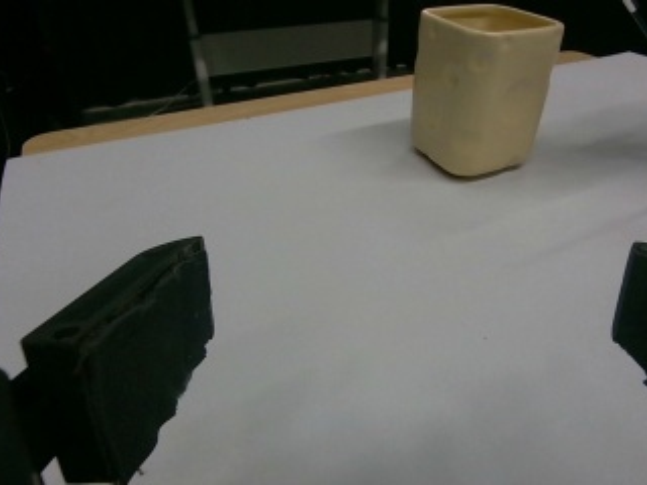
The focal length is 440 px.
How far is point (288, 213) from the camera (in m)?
0.31
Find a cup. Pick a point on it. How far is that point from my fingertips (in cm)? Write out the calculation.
Where the fingertips would meet: at (409, 271), depth ≈ 11.4 cm
Cup: at (490, 45), depth ≈ 28.3 cm
Forward = object depth − fingertip depth = 28.3 − 11.4 = 16.9 cm
Right of the fingertips ≈ 6.7 cm
Down from the fingertips ≈ -13.5 cm
Distance = √(forward² + right² + down²) = √(16.9² + 6.7² + (-13.5)²) = 22.6 cm
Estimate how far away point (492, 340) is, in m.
0.23
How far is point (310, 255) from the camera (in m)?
0.27
